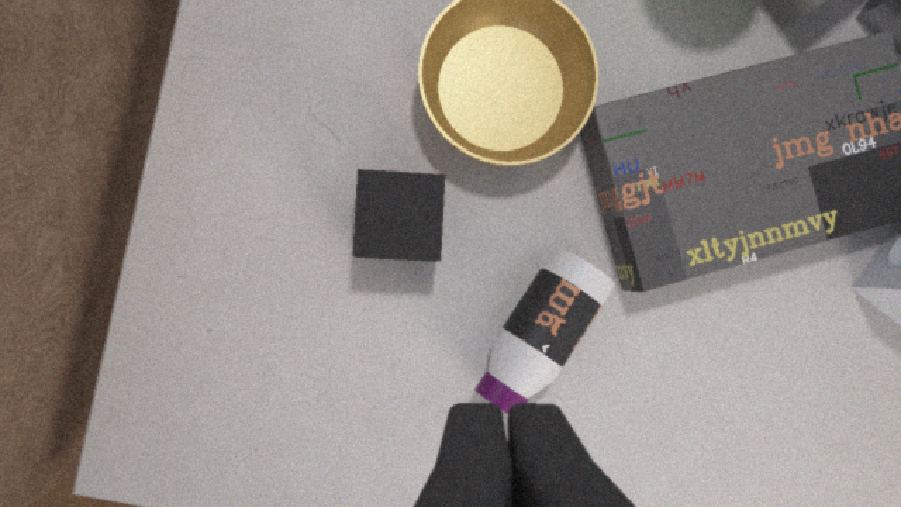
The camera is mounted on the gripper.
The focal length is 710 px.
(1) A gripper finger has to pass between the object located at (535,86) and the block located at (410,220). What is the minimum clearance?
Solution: Approx. 1.8 cm.
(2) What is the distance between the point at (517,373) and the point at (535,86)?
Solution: Approx. 17.4 cm.
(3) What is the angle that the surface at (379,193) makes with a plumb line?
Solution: Approx. 90°.
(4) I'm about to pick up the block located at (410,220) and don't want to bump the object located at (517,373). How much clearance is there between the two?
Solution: Approx. 5.3 cm.
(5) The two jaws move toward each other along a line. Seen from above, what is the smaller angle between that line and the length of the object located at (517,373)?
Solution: Approx. 57°.
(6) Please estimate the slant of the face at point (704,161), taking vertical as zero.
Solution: Approx. 90°.
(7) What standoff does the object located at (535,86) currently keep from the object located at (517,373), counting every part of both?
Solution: Approx. 5.2 cm.
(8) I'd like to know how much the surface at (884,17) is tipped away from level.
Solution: Approx. 90°.
